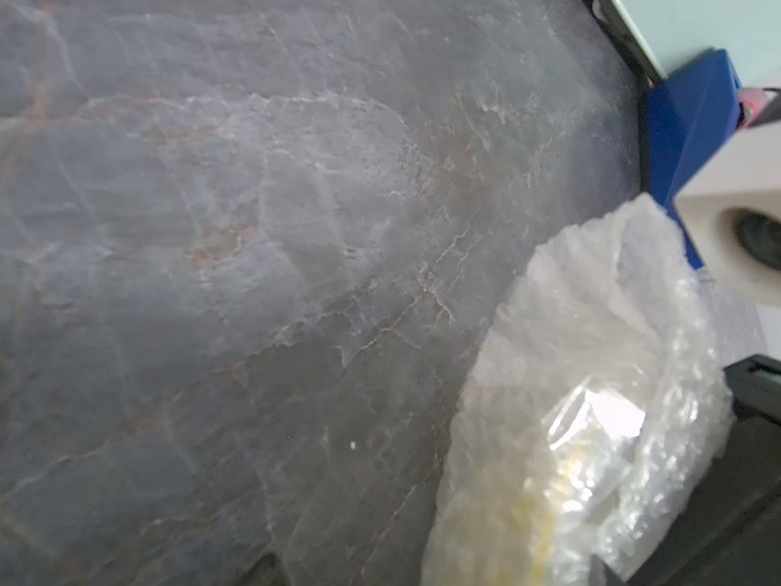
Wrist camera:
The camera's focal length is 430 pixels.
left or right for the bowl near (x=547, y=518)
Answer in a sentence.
To center on the bowl near (x=547, y=518), the arm must translate right.
